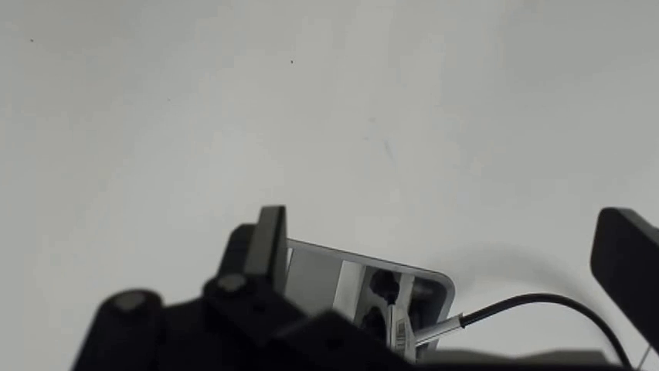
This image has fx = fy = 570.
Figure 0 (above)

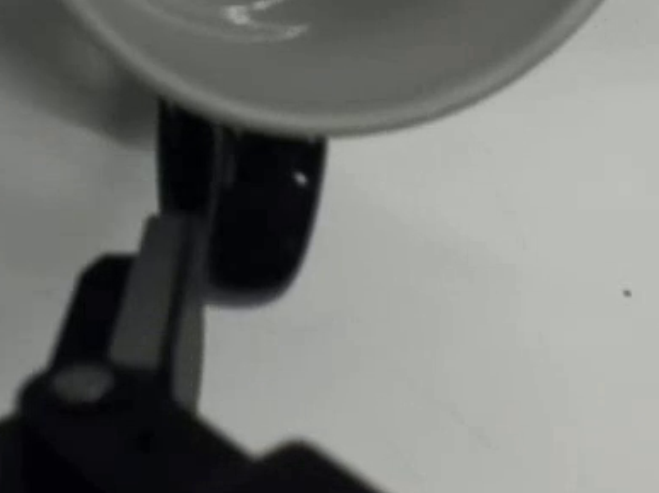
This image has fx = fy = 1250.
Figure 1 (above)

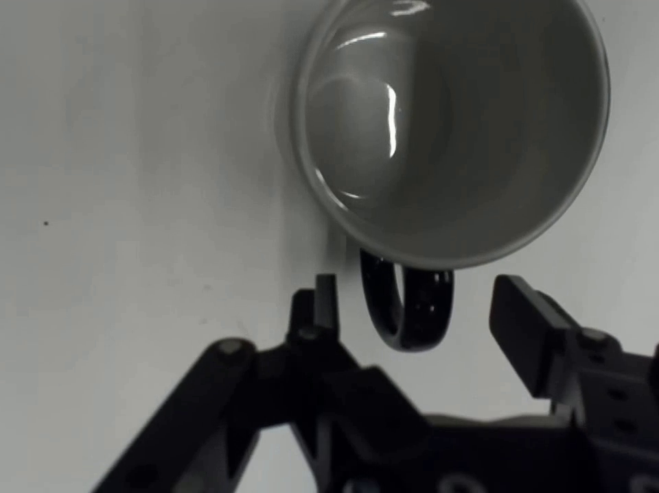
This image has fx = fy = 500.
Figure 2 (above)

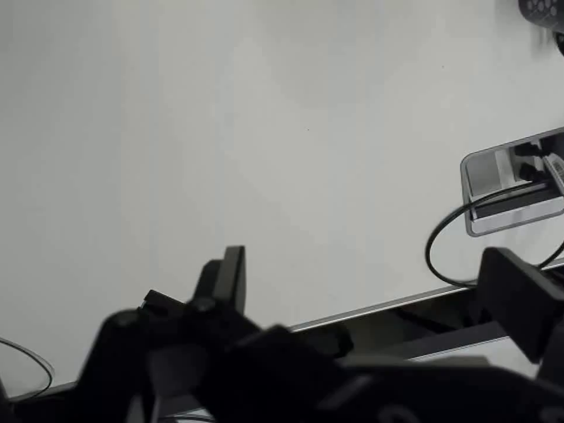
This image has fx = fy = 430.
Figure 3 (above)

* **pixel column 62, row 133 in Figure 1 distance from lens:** 251mm
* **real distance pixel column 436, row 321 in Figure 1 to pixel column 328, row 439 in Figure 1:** 37mm
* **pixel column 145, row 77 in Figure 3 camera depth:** 557mm
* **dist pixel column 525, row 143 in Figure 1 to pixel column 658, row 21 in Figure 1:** 40mm
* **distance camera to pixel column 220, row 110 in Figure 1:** 164mm
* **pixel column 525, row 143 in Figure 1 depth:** 277mm
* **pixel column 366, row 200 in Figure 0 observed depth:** 454mm
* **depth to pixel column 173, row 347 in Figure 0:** 109mm
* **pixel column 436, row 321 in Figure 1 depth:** 290mm
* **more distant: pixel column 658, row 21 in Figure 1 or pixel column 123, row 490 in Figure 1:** pixel column 658, row 21 in Figure 1
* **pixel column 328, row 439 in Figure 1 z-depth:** 295mm
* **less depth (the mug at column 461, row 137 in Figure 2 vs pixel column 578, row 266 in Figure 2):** the mug at column 461, row 137 in Figure 2
